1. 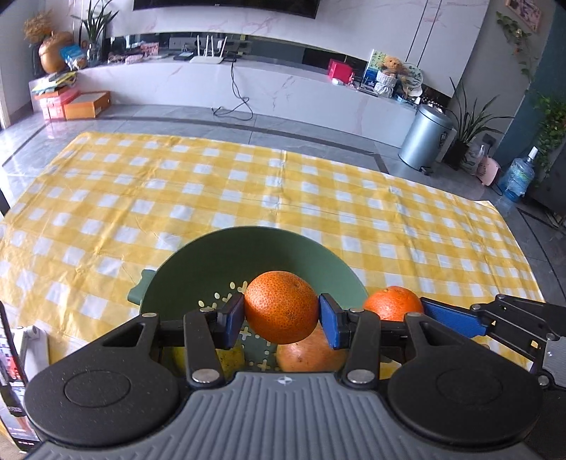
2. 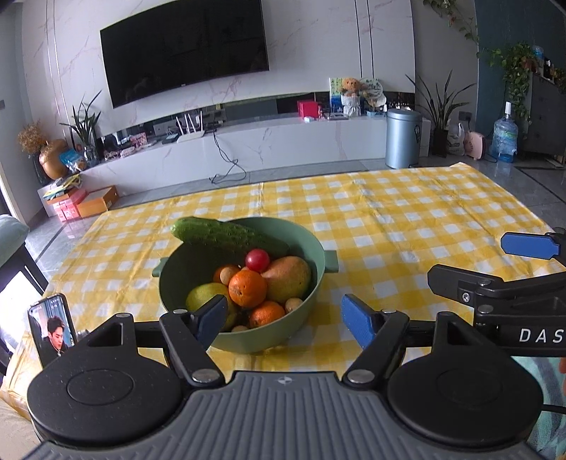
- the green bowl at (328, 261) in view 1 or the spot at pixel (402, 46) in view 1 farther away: the spot at pixel (402, 46) in view 1
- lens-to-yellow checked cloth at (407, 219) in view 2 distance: 0.5 m
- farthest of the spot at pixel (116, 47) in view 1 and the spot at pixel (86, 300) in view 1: the spot at pixel (116, 47) in view 1
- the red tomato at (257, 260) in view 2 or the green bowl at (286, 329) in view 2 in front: the green bowl
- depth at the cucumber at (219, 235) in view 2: 0.3 m
